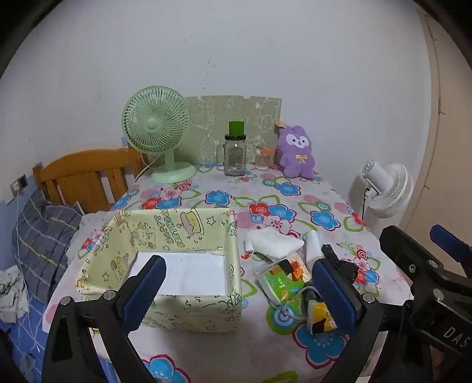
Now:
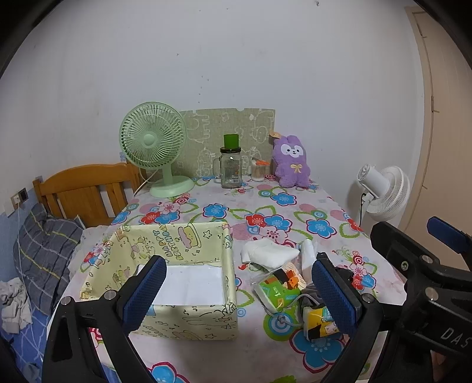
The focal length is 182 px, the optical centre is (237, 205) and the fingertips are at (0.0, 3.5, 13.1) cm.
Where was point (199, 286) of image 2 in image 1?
[200, 275]
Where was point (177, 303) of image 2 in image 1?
[178, 293]
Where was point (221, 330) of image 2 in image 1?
[223, 322]
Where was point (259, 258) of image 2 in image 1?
[263, 247]
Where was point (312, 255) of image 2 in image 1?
[317, 247]
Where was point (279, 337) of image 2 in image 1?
[282, 330]
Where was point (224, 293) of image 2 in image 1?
[226, 283]
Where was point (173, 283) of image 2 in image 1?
[173, 271]
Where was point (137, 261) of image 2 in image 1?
[137, 247]
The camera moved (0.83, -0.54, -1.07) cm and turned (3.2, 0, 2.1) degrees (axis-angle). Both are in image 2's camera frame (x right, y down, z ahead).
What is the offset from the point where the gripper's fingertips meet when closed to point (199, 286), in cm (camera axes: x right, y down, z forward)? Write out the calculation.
Match in image 1: (200, 275)
Lens distortion: small
Corrected for the turn = (200, 275) rotated by (-3.2, 0, -2.1) degrees = (202, 288)
Shift in x = 202 − 199 = 3 px, too small to triangulate
Depth ≈ 27.5 cm
Right of the camera ≈ -6.3 cm
Down from the camera ≈ 13.3 cm
From the fingertips = (right, down, depth) − fingertips = (-6.3, 13.3, 27.5) − (0.0, 3.5, 13.1) = (-6.3, 9.8, 14.4) cm
Between the fingers? no
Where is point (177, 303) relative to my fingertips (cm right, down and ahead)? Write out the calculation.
Match in image 1: (178, 293)
Lens distortion: too large to triangulate
Depth ≈ 24.3 cm
Right of the camera ≈ -9.5 cm
Down from the camera ≈ 15.3 cm
From the fingertips = (right, down, depth) − fingertips = (-9.5, 15.3, 24.3) − (0.0, 3.5, 13.1) = (-9.5, 11.8, 11.2) cm
Between the fingers? no
